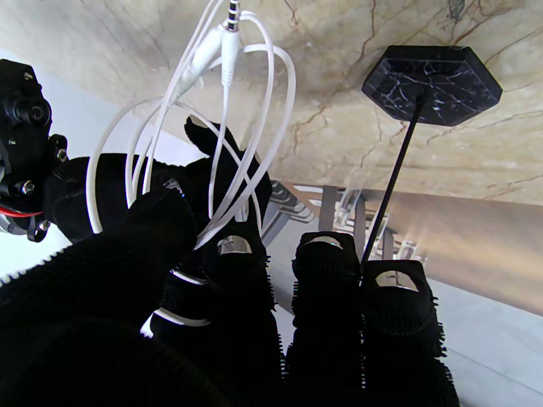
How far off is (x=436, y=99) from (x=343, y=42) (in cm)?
8.5

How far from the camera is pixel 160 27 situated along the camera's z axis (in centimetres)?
32.4

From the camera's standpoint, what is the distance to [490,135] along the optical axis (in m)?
0.293

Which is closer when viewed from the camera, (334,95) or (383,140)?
(334,95)

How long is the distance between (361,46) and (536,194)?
292mm

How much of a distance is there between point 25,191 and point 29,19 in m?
0.397

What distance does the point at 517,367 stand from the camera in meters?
0.388

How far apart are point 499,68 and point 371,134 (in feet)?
0.563

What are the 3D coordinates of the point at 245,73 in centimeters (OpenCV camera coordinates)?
(-3.0, -14.6, 35.2)

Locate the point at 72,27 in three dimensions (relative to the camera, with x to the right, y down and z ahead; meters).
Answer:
(-0.265, -0.234, 0.405)

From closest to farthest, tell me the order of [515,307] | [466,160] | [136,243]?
[136,243], [466,160], [515,307]

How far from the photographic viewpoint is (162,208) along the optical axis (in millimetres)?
89

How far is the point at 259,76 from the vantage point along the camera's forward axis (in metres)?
0.348

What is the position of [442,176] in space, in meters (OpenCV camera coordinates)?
(0.230, -0.036, 0.429)

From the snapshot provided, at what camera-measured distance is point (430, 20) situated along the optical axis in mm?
199

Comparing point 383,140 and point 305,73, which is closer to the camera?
point 305,73

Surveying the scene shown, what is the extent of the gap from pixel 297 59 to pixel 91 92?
609 millimetres

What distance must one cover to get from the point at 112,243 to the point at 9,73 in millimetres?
161

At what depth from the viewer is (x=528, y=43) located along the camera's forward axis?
0.190m

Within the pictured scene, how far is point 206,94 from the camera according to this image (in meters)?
0.455

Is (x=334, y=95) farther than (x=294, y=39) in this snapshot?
Yes

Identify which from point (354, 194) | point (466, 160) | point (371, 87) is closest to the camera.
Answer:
point (371, 87)

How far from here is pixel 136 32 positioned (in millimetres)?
354
